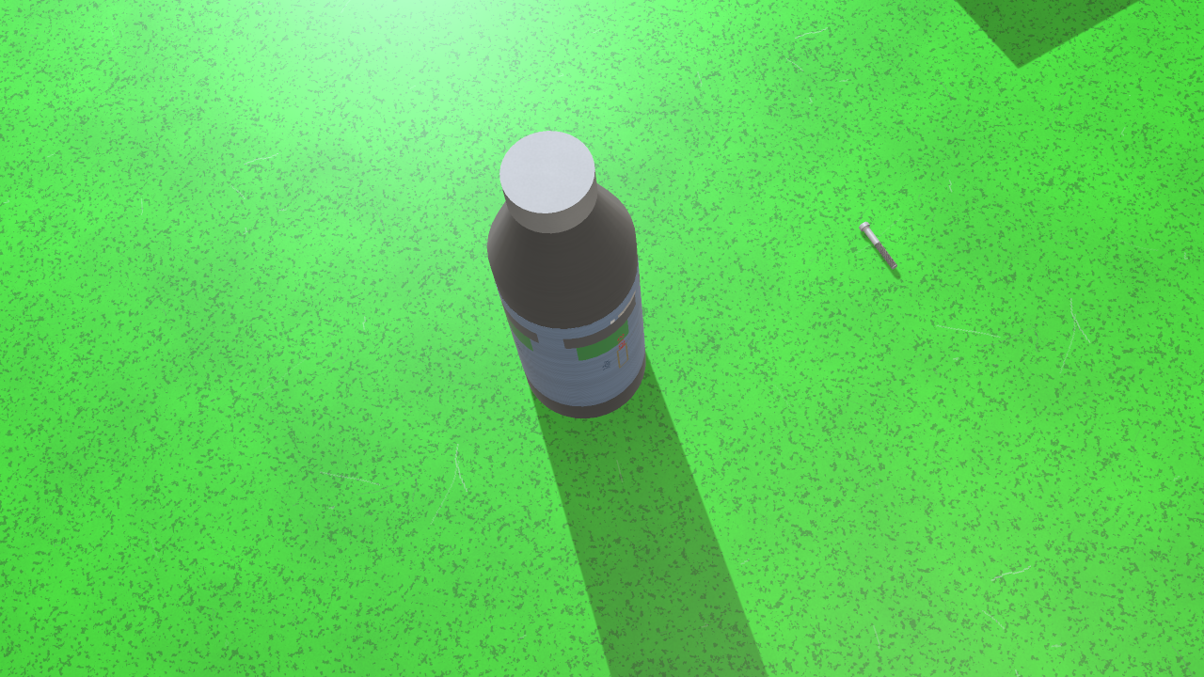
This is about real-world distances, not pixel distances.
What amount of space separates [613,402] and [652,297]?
0.182 ft

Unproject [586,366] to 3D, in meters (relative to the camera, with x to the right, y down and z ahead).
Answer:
(-0.006, 0.010, 0.465)

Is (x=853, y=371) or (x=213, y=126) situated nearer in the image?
(x=853, y=371)

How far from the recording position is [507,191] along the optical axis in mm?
383

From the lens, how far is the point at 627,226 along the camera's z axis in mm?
423

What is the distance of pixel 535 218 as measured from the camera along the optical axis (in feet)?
1.258

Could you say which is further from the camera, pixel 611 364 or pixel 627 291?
pixel 611 364

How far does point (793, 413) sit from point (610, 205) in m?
0.146

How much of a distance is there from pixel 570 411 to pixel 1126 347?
23.4 centimetres

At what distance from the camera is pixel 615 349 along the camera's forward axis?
1.520 ft

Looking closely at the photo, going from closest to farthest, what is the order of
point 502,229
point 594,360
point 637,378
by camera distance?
1. point 502,229
2. point 594,360
3. point 637,378

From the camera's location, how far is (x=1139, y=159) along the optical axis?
21.64 inches

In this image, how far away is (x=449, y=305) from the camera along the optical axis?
1.780 feet

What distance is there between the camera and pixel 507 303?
0.435 meters

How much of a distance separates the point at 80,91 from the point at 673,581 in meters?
0.375

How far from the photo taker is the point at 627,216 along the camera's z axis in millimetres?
427

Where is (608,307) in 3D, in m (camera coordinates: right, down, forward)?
(0.002, -0.011, 0.428)
